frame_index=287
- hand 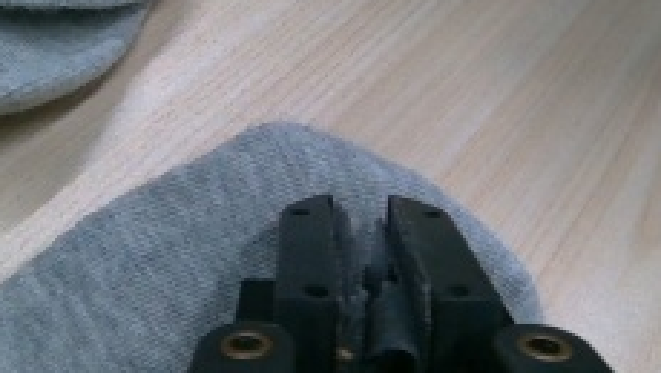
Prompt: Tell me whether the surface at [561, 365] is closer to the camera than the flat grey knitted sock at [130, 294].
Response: Yes.

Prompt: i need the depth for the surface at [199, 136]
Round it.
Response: 13 centimeters.

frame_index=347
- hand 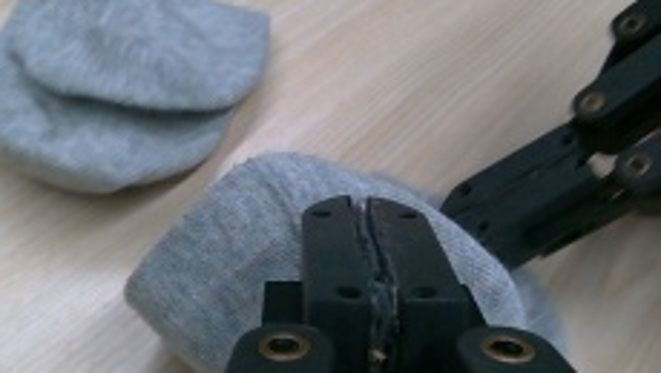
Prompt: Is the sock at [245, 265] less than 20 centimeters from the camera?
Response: Yes.

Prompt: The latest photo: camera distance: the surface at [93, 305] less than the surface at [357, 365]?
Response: No.

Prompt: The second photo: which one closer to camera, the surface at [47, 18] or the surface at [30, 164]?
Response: The surface at [30, 164].

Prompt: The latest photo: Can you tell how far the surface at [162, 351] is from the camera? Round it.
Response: 14 centimeters.

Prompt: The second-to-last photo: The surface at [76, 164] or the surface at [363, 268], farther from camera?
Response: The surface at [76, 164].

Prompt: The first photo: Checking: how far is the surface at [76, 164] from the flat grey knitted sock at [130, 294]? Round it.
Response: 4 centimeters.

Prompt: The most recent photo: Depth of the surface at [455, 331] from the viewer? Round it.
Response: 8 centimeters.

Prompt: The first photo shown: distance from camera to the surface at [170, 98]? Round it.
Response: 14 centimeters.

